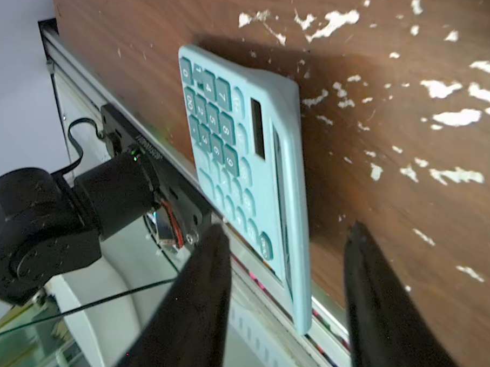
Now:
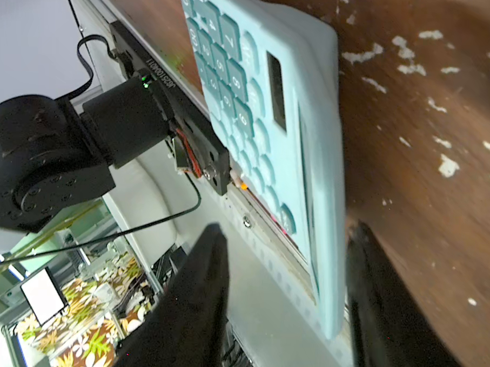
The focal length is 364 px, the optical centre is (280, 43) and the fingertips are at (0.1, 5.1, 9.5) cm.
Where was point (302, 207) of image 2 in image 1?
[278, 227]
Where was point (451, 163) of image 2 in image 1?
[377, 168]
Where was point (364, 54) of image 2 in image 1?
[316, 98]
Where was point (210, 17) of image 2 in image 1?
[207, 82]
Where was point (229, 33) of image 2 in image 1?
[222, 91]
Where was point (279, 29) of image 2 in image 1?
[259, 81]
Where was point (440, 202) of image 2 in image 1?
[375, 204]
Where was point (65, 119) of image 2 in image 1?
[60, 190]
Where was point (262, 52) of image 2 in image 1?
[247, 99]
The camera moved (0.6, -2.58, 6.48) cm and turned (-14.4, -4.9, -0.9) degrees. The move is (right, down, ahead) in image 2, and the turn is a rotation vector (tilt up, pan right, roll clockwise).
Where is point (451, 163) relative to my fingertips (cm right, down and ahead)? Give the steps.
In image 1: (377, 168)
Lens distortion: small
Without the rotation = (377, 168) rotated by (14.4, 4.9, 0.9) degrees = (404, 76)
Shift in y = 76 - 163 = -87 px
Pixels from centre = 76 - 43 = 33 px
Depth = (focal length · move down - pixels from centre · move ahead) / shift = (364 · (-2.58) - 33 · 6.48) / (-87) = (-939.12 - 213.84) / (-87) = -1152.96 / (-87) = 13.3 cm
Right of the camera ≈ 6.2 cm
Down from the camera ≈ 4.1 cm
From the fingertips = (right, down, depth) - fingertips = (6.2, 4.1, 13.3) - (0.1, 5.1, 9.5) = (6.1, -1.0, 3.8) cm
Between the fingers? no
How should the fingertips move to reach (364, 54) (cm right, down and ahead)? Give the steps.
In image 1: (316, 98)
Lens distortion: small, but non-square pixels can throw off triangulation
Depth by eye ≈ 13.7 cm
Right of the camera = (x - centre x) · depth / focal length = (364 - 280) · 13.7 / 364 = 3.2 cm
Down from the camera = (y - centre y) · depth / focal length = (54 - 43) · 13.7 / 364 = 0.4 cm
From the fingertips = (right, down, depth) - fingertips = (3.2, 0.4, 13.7) - (0.1, 5.1, 9.5) = (3.1, -4.7, 4.2) cm
Between the fingers? no
